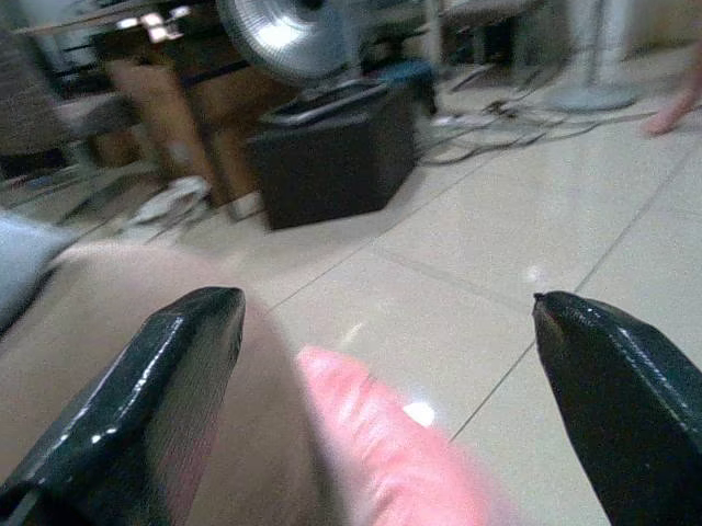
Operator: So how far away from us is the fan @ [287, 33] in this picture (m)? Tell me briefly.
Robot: Approximately 1.173 metres.
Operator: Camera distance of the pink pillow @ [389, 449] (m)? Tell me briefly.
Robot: 0.337 metres, roughly.
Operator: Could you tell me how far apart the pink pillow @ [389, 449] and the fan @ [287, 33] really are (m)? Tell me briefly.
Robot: Just about 1.140 metres.
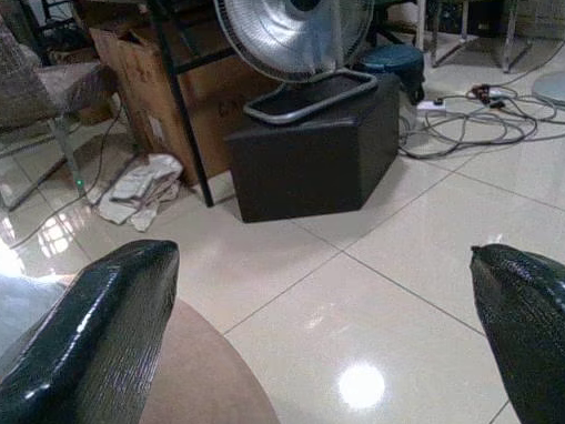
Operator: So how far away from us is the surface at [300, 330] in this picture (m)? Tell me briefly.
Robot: Approximately 1.005 metres.
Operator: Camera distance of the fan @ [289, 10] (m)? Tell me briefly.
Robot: 1.133 metres, roughly.
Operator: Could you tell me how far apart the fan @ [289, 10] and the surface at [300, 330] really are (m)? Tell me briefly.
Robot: Just about 0.780 metres.
